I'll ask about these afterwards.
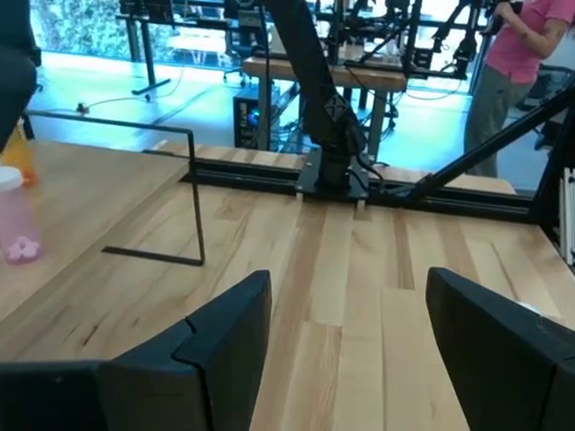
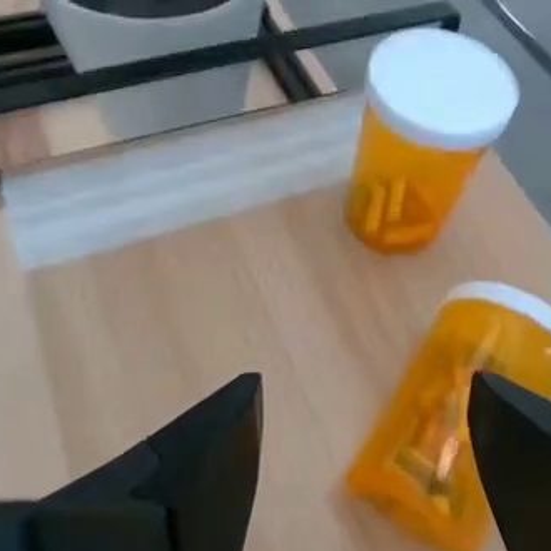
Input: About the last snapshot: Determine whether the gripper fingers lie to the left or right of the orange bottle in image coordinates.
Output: left
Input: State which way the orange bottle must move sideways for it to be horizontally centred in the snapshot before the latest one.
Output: right
